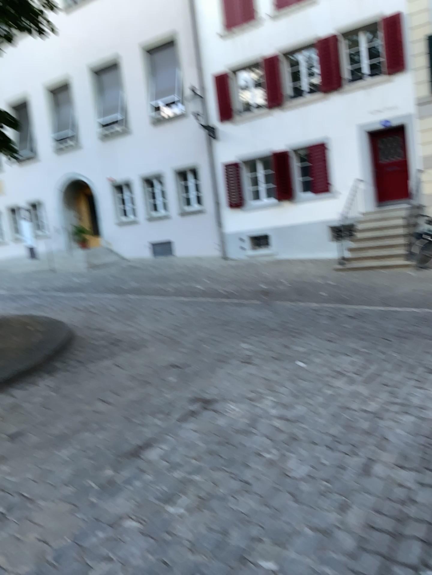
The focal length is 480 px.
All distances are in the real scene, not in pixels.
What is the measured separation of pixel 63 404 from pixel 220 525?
2054 mm

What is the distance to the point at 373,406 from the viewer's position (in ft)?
11.1

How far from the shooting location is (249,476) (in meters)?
2.52

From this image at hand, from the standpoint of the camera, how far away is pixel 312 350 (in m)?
4.95

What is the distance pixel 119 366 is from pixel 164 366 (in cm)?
46

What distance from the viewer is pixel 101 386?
13.7ft

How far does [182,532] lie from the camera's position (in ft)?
6.84

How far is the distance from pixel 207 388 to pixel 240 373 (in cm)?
49

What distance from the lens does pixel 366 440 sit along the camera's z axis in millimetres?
2865

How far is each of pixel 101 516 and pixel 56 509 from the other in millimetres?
253

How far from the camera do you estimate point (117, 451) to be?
114 inches

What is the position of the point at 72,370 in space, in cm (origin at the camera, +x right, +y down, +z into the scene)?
(-139, 87, 469)

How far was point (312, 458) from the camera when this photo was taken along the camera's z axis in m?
2.68

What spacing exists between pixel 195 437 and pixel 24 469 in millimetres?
1009

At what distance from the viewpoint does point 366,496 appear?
2.27m

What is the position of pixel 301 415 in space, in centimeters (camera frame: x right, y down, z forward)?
(59, 92, 330)

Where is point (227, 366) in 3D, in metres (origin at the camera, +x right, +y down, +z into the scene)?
(0.12, 0.81, 4.59)
